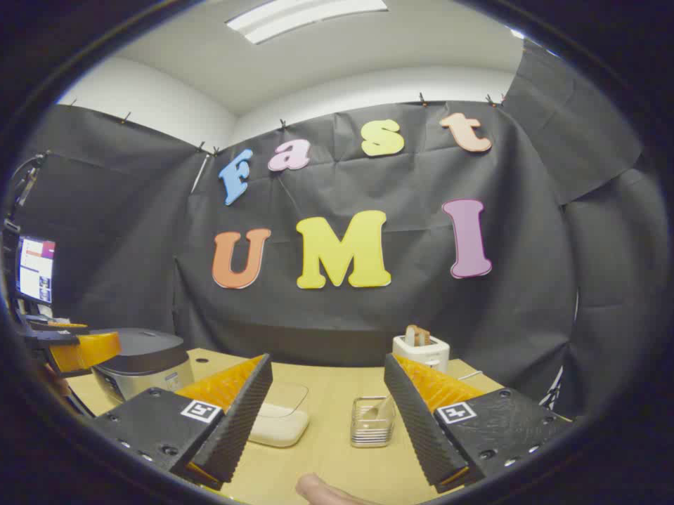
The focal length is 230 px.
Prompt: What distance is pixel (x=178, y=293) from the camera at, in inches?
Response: approximately 40 inches

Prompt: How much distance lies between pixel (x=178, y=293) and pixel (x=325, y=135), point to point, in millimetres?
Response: approximately 1208 millimetres

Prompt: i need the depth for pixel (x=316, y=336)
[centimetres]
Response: approximately 79 centimetres

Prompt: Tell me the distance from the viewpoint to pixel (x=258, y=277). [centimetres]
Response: approximately 93 centimetres

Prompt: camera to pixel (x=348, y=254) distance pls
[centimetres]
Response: approximately 83 centimetres

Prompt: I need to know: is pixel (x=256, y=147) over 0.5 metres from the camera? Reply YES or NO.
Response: YES

